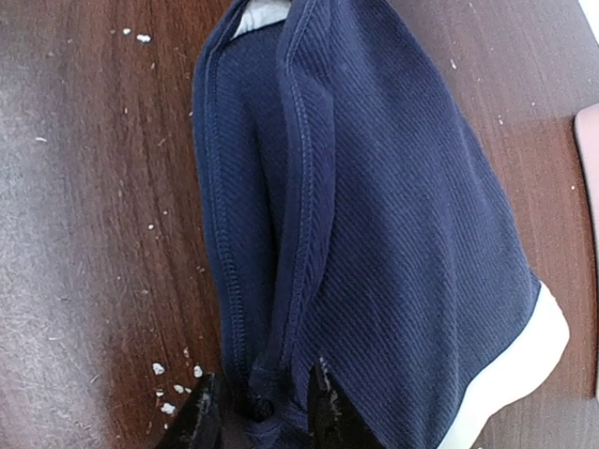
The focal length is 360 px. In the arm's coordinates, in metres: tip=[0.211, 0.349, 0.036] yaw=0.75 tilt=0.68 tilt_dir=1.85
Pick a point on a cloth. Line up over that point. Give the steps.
Cloth: at (365, 249)
Where the gripper would land: (248, 373)
Gap right in the image ≈ 0.040 m
Gap up in the image ≈ 0.040 m
Image right, in the arm's axes = (cos(yaw), sin(yaw)) = (cos(0.75), sin(0.75)) = (0.732, 0.682)
Image up, in the arm's axes = (-sin(yaw), cos(yaw)) = (-0.682, 0.732)
Move = gap right · image right + gap up · image up = 0.040 · (0.732, 0.682) + 0.040 · (-0.682, 0.732) = (0.002, 0.057) m
Goal = tip + move = (0.211, 0.349) + (0.002, 0.057) = (0.213, 0.406) m
Length of the move = √(0.002² + 0.057²) = 0.057 m
Lined up before moving (within 0.02 m)? 0.057 ≥ 0.02, so no
